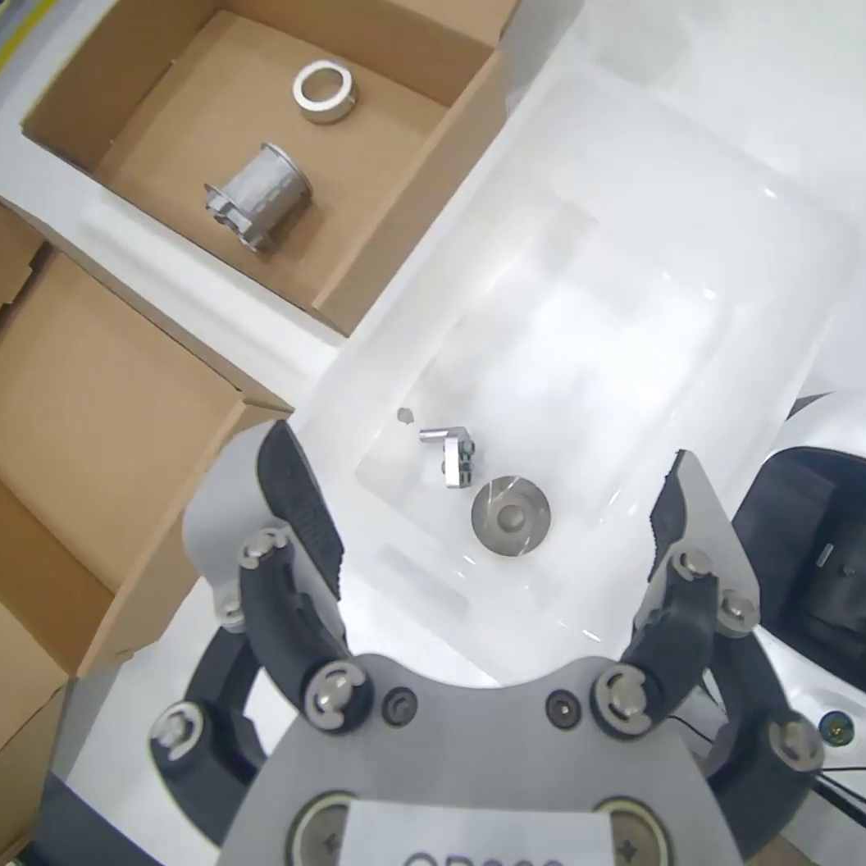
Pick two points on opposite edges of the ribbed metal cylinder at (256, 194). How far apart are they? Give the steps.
Real span ≈ 6.3 cm
Edges: (229, 226), (288, 157)
Span in the image = √((288 − 229)² + (226 − 157)²) = 91 px
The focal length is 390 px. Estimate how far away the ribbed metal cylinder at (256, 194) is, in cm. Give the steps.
Depth = focal length × real span / span in the image = 390 × 6.3 / 91 = 27.0 cm
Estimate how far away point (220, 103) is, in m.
0.303
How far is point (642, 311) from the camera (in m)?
0.287
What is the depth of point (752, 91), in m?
0.288
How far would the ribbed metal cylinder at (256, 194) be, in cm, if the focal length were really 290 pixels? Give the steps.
Depth = focal length × real span / span in the image = 290 × 6.3 / 91 = 20.1 cm
